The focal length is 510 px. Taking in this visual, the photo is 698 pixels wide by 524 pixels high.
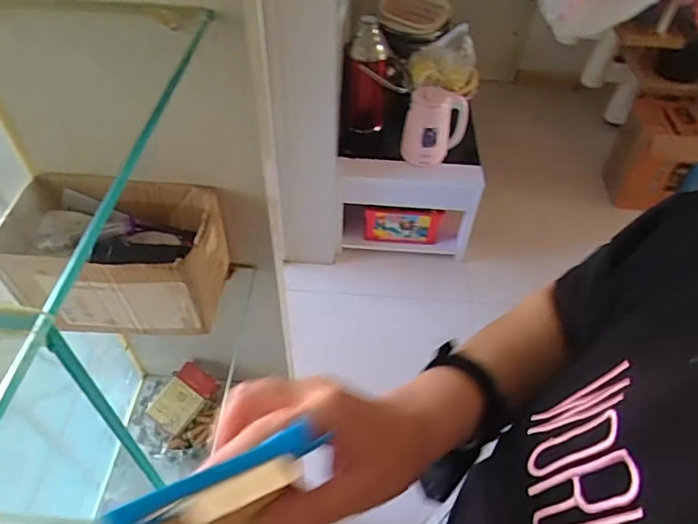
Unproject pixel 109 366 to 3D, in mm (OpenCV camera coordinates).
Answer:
(-307, 135, 659)

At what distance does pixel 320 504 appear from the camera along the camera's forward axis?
271 mm

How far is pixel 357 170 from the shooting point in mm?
1603

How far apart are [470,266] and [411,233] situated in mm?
239

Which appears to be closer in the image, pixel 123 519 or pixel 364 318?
pixel 123 519

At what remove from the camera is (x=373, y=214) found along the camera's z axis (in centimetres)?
167.2

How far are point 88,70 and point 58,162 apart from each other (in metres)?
0.111

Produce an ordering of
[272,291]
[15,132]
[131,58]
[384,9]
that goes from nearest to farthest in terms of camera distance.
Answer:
[131,58] < [15,132] < [272,291] < [384,9]

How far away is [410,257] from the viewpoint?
178.1cm

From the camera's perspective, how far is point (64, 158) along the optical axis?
18.81 inches

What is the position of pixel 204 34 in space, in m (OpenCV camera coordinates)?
(-0.105, -0.166, 0.374)

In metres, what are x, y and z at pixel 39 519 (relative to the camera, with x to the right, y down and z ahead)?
(-0.236, 0.196, 0.391)

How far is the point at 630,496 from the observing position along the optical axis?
0.258 m

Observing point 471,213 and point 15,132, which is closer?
point 15,132

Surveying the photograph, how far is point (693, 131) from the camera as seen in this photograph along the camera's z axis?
70.79 inches

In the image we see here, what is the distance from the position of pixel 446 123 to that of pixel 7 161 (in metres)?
1.223

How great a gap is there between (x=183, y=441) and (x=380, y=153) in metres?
1.191

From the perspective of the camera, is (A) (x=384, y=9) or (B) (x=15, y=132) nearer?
(B) (x=15, y=132)

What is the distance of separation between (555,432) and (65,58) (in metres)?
0.447

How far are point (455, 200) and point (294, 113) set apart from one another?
0.574 meters

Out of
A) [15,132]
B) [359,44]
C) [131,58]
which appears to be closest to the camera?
[131,58]

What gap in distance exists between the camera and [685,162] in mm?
1875

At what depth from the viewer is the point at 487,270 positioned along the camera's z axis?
1.779 metres
